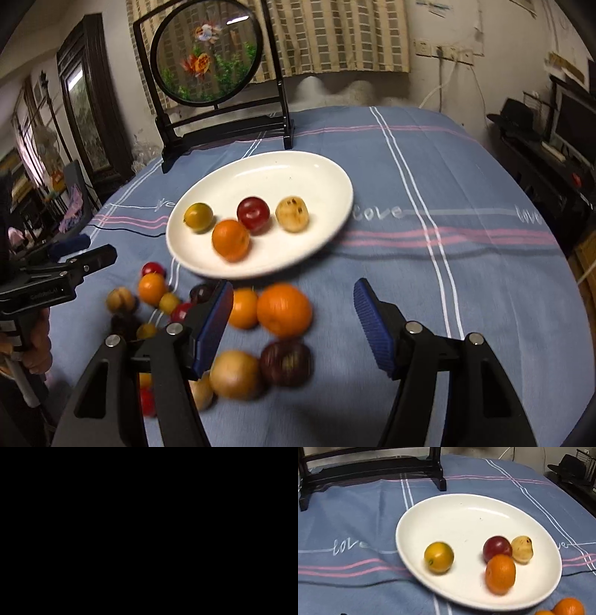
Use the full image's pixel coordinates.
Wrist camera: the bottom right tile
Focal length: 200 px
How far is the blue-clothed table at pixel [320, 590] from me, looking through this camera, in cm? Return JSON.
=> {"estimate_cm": 24.2}
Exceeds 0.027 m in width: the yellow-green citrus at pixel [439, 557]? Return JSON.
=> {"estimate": true}
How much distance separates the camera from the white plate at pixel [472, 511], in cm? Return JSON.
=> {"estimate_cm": 36.9}
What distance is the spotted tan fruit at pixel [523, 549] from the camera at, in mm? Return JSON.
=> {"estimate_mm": 264}
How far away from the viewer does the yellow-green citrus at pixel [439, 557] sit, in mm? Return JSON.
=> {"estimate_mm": 244}
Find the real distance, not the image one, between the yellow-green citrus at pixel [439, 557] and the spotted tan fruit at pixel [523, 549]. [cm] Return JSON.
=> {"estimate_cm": 12.8}
